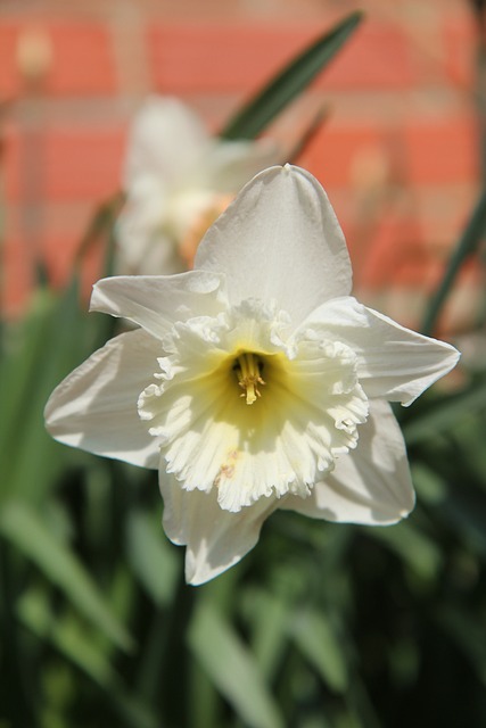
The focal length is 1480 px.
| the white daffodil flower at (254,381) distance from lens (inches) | 14.0 |
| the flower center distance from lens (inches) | 14.0 |
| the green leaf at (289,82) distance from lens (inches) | 16.5 |
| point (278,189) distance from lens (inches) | 12.8 |
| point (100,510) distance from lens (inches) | 18.9 |
